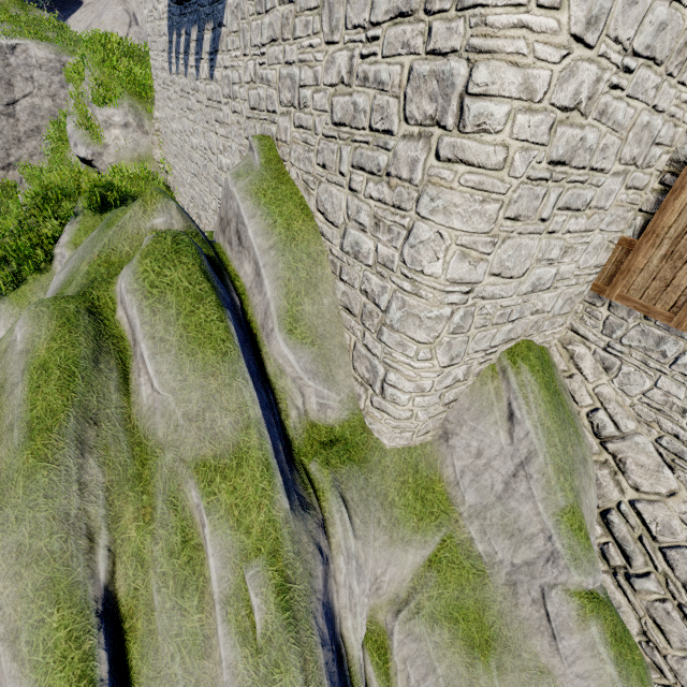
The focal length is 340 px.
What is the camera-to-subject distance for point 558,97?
10.6 feet

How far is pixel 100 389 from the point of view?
4324 millimetres

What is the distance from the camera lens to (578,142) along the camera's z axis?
3756 mm

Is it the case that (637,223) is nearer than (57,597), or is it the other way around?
(57,597)

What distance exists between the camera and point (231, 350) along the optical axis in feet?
14.7

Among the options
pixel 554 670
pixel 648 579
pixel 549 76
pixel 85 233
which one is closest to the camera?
pixel 549 76

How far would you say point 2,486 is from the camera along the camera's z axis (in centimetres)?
367

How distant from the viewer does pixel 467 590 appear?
5.35 m

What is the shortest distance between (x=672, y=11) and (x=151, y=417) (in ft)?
23.6

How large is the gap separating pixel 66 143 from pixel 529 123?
30.8 meters

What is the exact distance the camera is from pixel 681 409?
5547 millimetres

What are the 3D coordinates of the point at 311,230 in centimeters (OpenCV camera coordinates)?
(-55, -196, 595)

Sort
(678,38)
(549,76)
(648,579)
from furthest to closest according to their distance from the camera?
(648,579), (678,38), (549,76)

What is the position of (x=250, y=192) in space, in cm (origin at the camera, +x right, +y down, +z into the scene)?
(-168, -273, 621)

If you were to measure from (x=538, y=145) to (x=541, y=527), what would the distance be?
202 inches

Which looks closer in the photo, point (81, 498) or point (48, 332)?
point (81, 498)

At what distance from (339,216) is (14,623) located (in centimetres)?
600

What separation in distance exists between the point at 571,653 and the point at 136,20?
1850 inches

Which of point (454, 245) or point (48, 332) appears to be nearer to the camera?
point (454, 245)

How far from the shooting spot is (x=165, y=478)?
4.10 meters

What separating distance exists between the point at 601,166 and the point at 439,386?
11.4ft

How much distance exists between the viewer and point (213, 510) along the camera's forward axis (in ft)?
13.0

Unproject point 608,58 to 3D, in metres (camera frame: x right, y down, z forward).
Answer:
(2.54, -2.74, 3.30)
